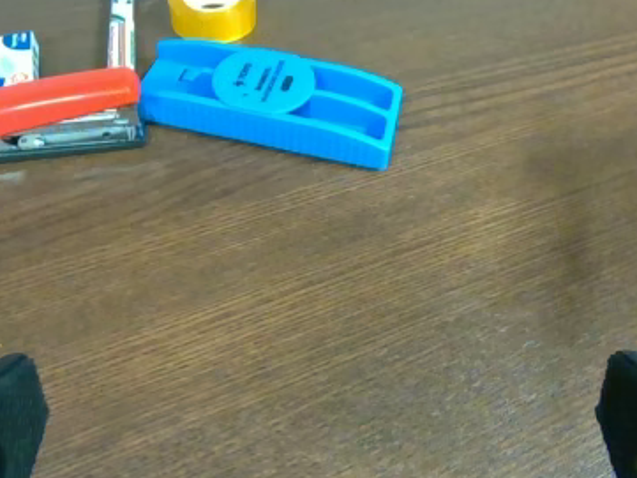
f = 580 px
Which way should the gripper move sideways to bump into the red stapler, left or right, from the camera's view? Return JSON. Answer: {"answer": "left"}
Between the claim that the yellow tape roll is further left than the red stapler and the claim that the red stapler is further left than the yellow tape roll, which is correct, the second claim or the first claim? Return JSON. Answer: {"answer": "the second claim"}
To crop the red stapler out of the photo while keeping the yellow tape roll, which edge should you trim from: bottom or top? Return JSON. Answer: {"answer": "bottom"}
